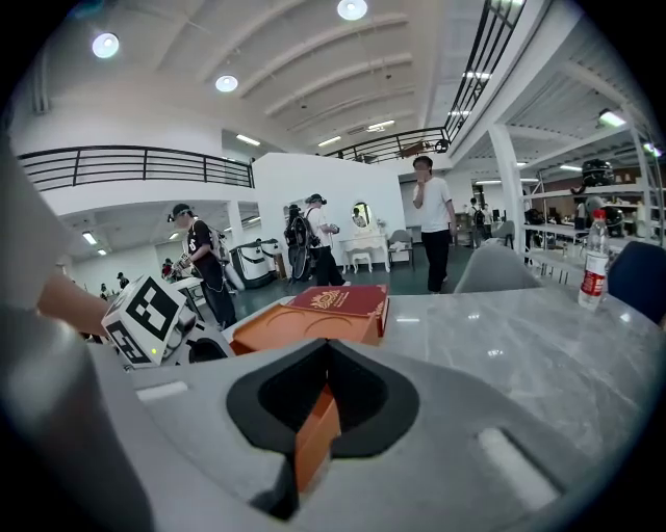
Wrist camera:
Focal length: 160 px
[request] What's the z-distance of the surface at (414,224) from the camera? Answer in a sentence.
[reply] In this image, the depth of the surface at (414,224) is roughly 473 centimeters.
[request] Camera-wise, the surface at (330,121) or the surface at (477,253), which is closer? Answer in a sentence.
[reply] Of the surface at (330,121) and the surface at (477,253), the shallower in depth is the surface at (477,253).
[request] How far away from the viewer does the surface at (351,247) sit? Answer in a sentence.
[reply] The surface at (351,247) appears at a camera distance of 324 centimeters.
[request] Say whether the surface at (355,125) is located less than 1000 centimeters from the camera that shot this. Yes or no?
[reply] Yes.
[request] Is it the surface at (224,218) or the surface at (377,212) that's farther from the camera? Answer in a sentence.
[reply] Of the surface at (224,218) and the surface at (377,212), the one farther from the camera is the surface at (224,218).
